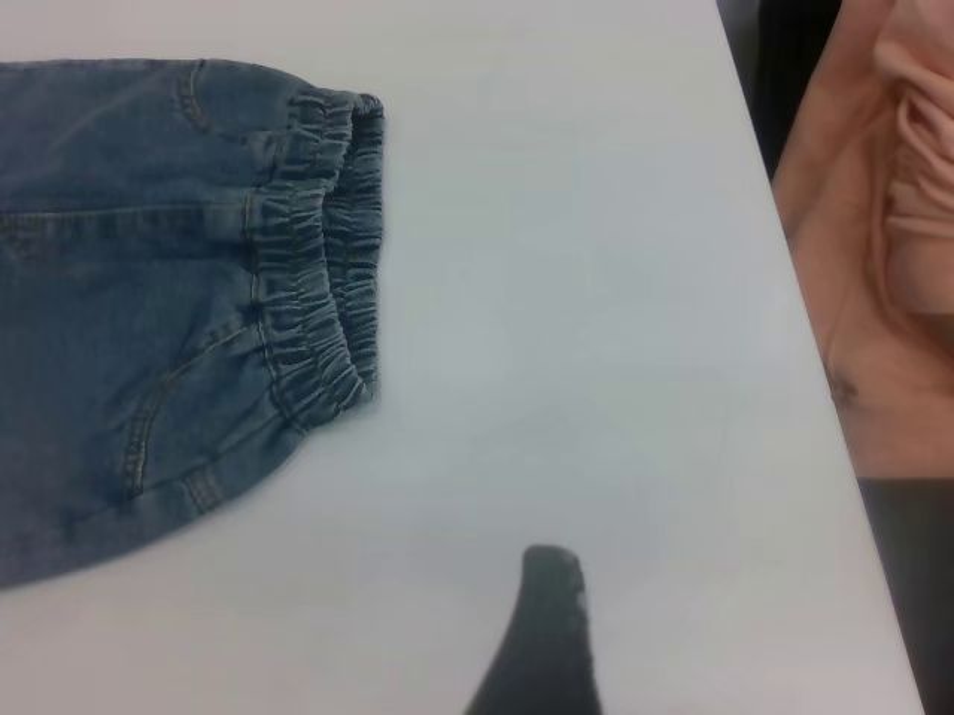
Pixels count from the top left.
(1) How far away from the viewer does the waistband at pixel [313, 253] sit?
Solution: 51.1 cm.
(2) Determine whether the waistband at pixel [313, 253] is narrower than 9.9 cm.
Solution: Yes.
